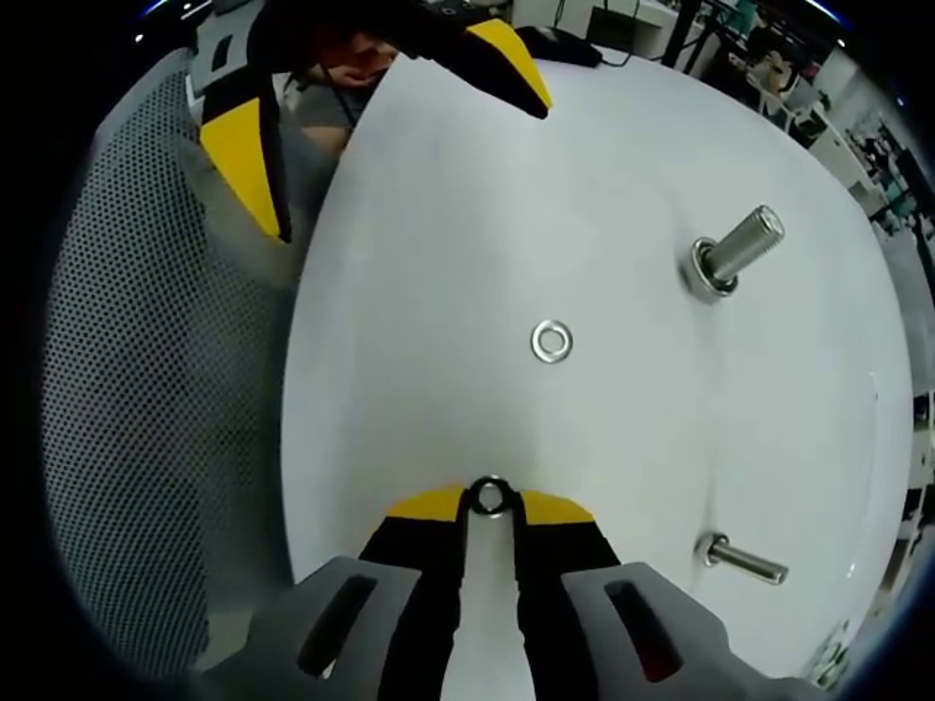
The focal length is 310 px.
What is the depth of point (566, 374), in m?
0.132
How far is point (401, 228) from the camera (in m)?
0.151
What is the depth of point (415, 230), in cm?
15.1
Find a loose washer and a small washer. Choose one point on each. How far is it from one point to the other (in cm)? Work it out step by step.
Loose washer: pixel (551, 342), depth ≈ 13.5 cm
Small washer: pixel (488, 495), depth ≈ 12.1 cm
Gap across the image ≈ 7.0 cm
Depth gap = 13.5 - 12.1 = 1.4 cm
Total distance = √(gap across the image² + depth gap²) = √(7.0² + 1.4²) = 7.1 cm
